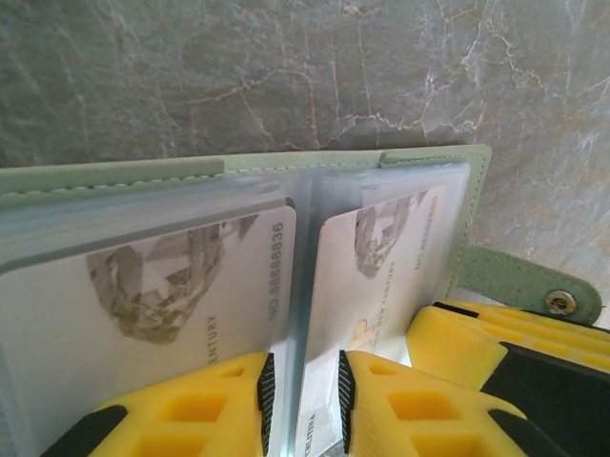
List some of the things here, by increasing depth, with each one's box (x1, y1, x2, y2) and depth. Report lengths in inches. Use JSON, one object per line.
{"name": "white plastic card", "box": [0, 206, 295, 456], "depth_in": 2.3}
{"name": "white plastic card", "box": [295, 166, 469, 457], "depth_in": 4.1}
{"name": "green card holder", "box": [0, 146, 601, 324], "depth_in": 5.9}

